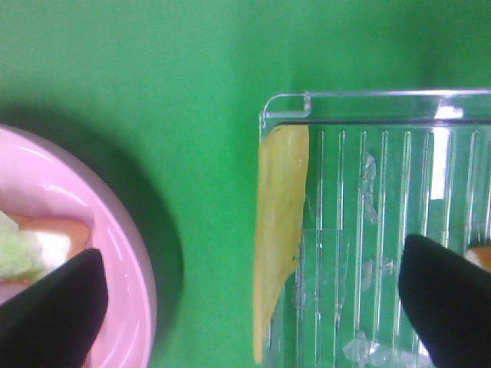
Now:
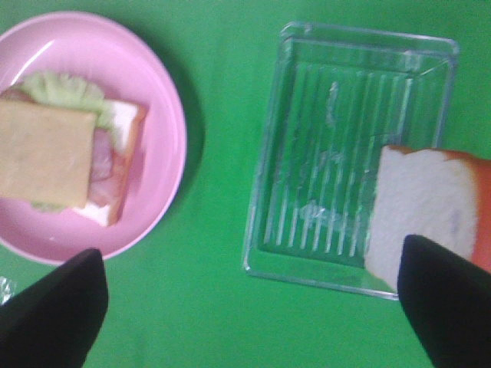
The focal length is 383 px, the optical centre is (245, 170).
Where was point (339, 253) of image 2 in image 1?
out of view
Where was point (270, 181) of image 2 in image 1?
[290, 308]
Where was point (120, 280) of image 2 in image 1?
out of view
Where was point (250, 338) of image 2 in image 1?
out of view
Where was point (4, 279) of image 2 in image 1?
out of view
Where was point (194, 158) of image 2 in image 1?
[175, 283]
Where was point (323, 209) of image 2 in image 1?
[379, 344]
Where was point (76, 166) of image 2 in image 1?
hidden
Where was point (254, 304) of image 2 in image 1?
out of view
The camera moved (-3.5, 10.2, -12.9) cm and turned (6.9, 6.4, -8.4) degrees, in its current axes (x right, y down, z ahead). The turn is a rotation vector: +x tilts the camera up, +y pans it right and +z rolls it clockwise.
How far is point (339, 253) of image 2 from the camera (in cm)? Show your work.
Same point in image 1: out of view, so can't triangulate
Depth by eye ≈ 34.9 cm
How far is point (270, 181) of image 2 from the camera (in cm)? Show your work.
Same point in image 1: (290, 308)
Lens distortion: small
Without the rotation = (290, 308) rotated by (-6.9, -6.4, 8.4) degrees = (223, 364)
Disparity in y = 364 - 181 = 183 px
Pixels from centre = 364 - 170 = 194 px
Depth = (focal length · move down - pixels from centre · move ahead) / disparity = (383 · 10.2 - 194 · (-12.9)) / 183 = (3906.6 - (-2502.6)) / 183 = 6409.2 / 183 = 35.0 cm
